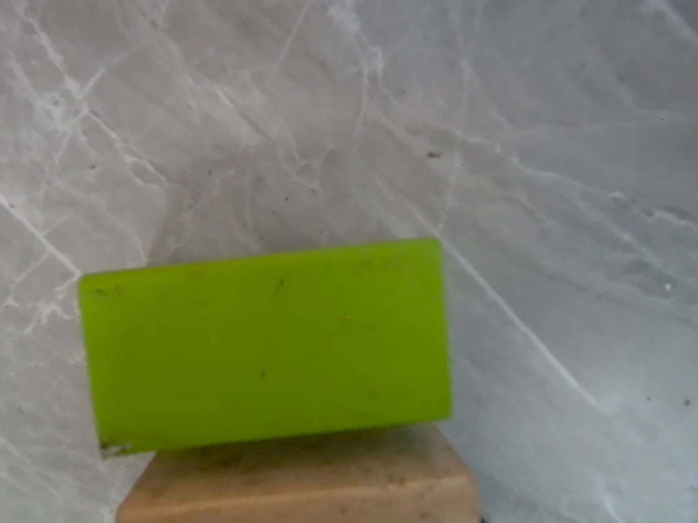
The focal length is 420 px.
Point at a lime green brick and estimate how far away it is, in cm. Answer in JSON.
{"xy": [283, 345], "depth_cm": 6.8}
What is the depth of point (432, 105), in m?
0.096
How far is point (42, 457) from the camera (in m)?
0.101
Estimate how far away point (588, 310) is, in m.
0.100
